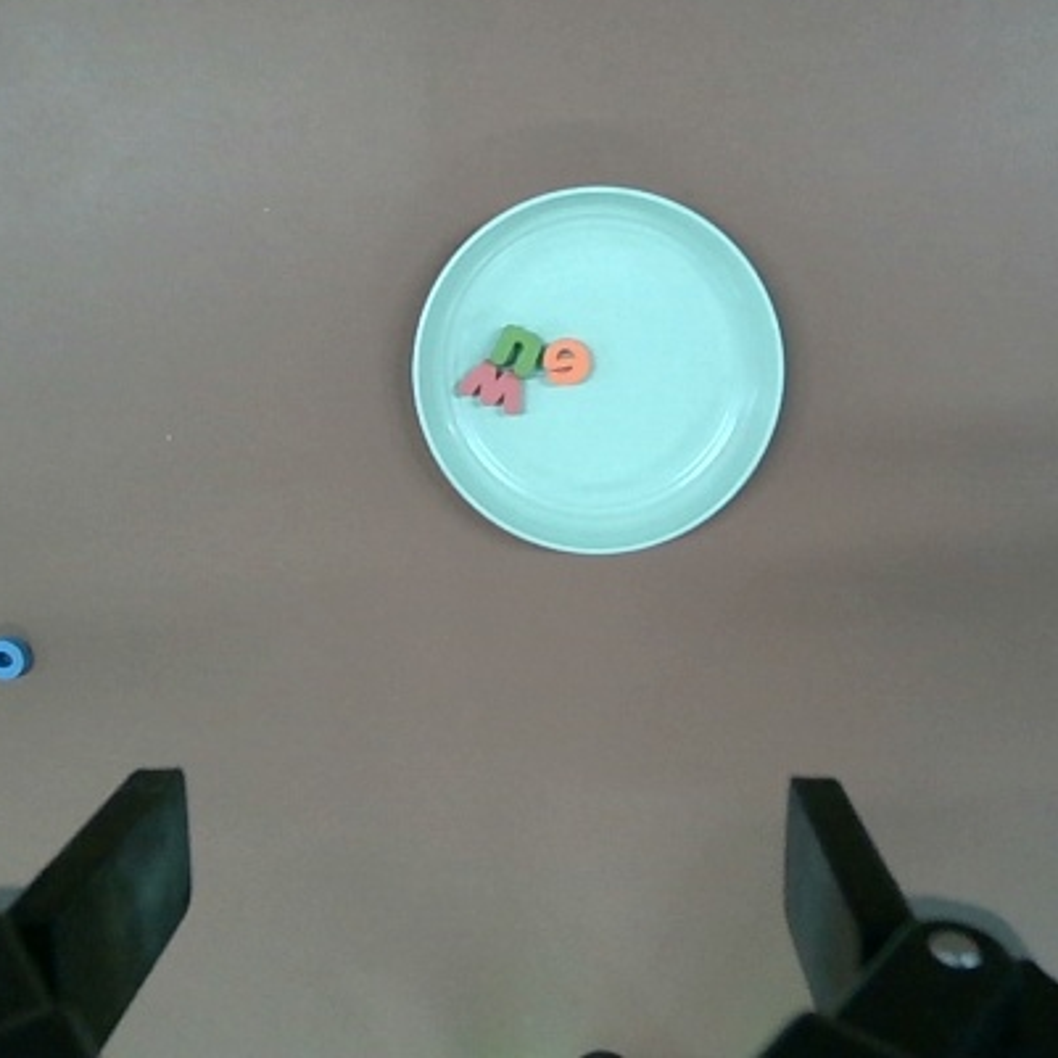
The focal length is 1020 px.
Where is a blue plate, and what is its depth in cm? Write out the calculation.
Pixel: (618, 463)
Edges: (412, 370), (782, 370)
Apparent size = 782 − 412 = 370 px
Real size ≈ 19.8 cm
Distance from the camera = focal length × real size / apparent size = 1020 × 19.8 / 370 = 54.6 cm
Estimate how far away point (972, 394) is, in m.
0.57
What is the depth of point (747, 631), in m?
0.60
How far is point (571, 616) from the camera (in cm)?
60.2
